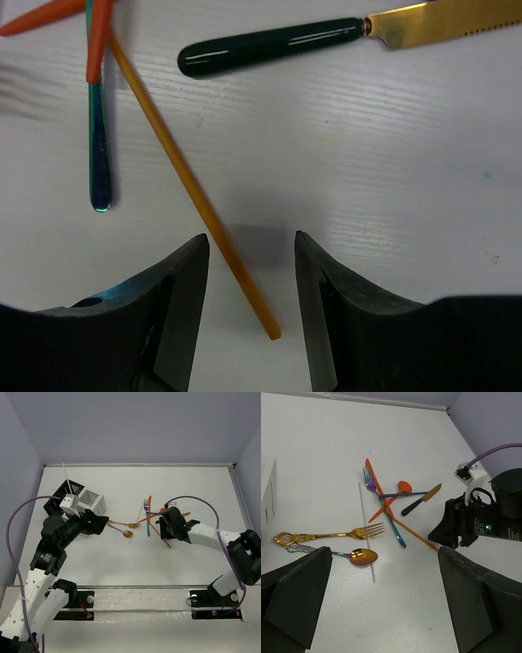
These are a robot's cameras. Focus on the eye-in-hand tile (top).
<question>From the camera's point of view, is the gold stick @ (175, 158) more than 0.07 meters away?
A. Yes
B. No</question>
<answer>A</answer>
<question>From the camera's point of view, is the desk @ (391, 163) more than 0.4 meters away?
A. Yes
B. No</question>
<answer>B</answer>
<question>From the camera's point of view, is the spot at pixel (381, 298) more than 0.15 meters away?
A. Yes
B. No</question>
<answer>B</answer>
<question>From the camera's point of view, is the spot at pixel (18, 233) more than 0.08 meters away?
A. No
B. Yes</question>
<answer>B</answer>
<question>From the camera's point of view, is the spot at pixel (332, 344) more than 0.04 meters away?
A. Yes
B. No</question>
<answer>A</answer>
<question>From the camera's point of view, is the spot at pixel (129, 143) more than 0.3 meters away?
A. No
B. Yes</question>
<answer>A</answer>
